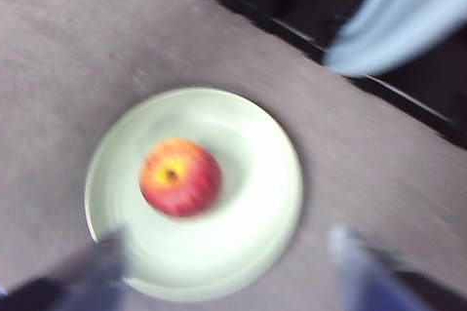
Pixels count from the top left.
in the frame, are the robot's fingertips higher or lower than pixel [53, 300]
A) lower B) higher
B) higher
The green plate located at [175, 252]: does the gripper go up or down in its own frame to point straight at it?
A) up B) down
B) down
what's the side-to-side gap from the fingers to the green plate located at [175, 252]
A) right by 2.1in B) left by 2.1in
B) left by 2.1in
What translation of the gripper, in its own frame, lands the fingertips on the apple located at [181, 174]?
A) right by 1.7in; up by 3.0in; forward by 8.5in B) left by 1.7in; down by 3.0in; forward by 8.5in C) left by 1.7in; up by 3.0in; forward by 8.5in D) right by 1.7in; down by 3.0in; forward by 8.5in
B) left by 1.7in; down by 3.0in; forward by 8.5in
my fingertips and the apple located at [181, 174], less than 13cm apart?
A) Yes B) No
B) No
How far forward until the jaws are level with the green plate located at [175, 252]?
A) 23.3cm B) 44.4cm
A) 23.3cm
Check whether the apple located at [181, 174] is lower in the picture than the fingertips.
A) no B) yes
A) no
